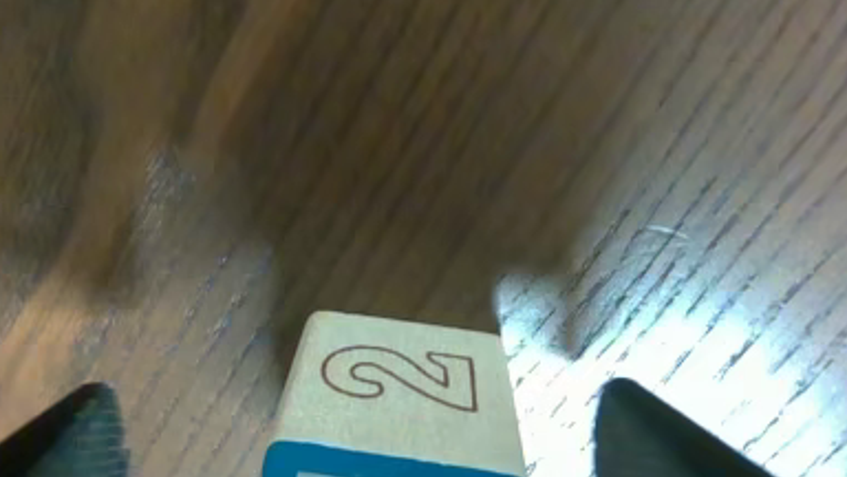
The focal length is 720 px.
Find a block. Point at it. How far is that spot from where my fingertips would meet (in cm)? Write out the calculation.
Where the fingertips would meet: at (347, 437), depth ≈ 9.5 cm
Block: at (391, 464), depth ≈ 8.1 cm
Forward = object depth − fingertip depth = 8.1 − 9.5 = -1.4 cm
Right of the fingertips ≈ 0.5 cm
Down from the fingertips ≈ -0.2 cm
Straight-line distance = √(forward² + right² + down²) = √((-1.4)² + 0.5² + (-0.2)²) = 1.5 cm
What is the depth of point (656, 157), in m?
0.098
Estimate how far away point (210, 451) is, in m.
0.121
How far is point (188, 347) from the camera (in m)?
0.115
